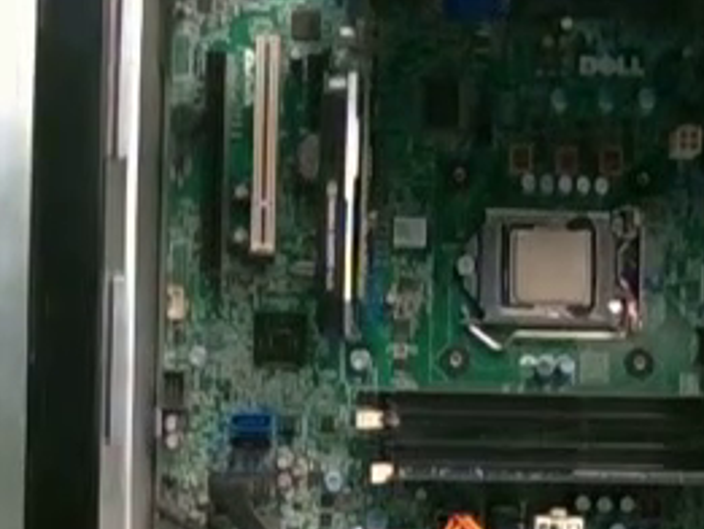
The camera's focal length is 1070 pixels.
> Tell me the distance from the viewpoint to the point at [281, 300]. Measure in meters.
0.437
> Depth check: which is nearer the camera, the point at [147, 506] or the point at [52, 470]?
point at [52, 470]
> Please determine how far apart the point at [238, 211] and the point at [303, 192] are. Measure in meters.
0.027
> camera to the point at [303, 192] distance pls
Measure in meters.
0.439
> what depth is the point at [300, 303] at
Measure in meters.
0.437
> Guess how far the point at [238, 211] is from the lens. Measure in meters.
0.439
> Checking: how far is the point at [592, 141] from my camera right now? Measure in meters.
0.442
